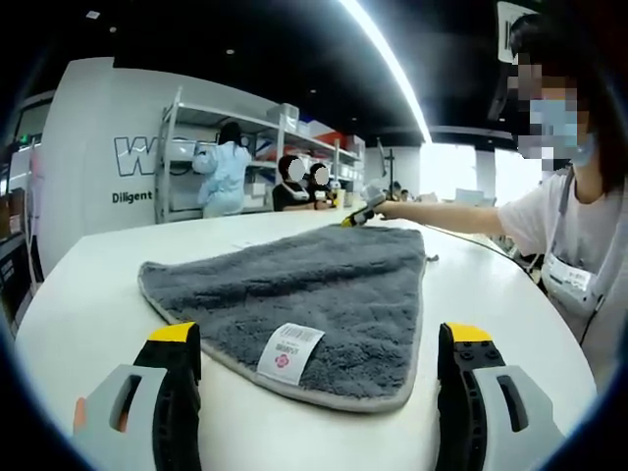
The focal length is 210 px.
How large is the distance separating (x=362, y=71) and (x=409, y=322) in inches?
128.82

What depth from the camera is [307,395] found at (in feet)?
0.293

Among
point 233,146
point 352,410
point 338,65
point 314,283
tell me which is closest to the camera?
point 352,410

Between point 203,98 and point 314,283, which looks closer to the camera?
point 314,283

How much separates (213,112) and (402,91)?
105.83 inches

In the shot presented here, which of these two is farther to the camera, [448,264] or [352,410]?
[448,264]

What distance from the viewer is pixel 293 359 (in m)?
0.109

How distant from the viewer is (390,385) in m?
0.092

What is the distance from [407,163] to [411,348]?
6053mm

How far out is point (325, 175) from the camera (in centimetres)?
258.9

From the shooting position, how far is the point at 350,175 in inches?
165.36

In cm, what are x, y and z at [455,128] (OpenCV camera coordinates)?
(335.7, -262.6, 374.8)

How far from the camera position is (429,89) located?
251.0cm

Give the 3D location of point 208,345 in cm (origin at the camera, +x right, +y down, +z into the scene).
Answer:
(-8.1, 8.1, 12.3)

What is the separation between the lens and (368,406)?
8.0 cm

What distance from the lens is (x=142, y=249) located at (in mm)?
355

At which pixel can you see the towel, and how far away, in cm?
(314, 294), 20.8 cm

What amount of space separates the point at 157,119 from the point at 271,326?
2762 mm
